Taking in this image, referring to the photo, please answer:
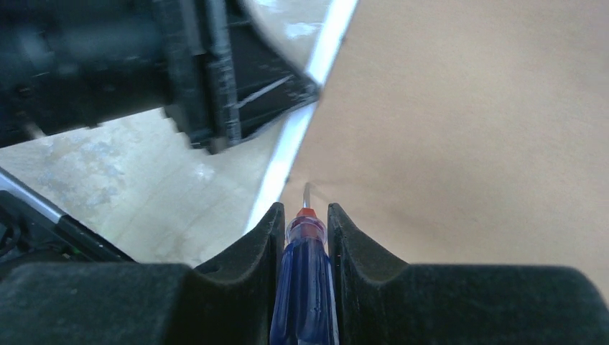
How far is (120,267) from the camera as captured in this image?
34mm

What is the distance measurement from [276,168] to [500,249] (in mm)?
180

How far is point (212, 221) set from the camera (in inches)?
10.62

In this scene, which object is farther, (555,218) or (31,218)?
(31,218)

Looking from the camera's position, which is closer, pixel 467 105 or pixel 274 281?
pixel 274 281

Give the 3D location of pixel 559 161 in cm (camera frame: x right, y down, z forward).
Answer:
(17.2, -1.1, 21.3)

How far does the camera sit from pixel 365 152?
233mm

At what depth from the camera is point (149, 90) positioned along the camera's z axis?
0.139m

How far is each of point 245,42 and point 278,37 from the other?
86mm

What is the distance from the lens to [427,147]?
22.5 cm

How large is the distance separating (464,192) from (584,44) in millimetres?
121

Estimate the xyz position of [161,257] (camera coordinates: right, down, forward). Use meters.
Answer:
(-0.136, 0.073, 0.283)

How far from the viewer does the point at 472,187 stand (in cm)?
22.4

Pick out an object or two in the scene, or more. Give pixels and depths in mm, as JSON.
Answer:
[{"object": "screwdriver", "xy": [304, 288], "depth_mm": 106}]

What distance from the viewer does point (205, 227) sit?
0.892ft

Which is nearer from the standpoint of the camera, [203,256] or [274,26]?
[274,26]

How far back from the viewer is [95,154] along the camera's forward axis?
0.279 m

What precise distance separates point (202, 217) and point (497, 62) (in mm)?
256
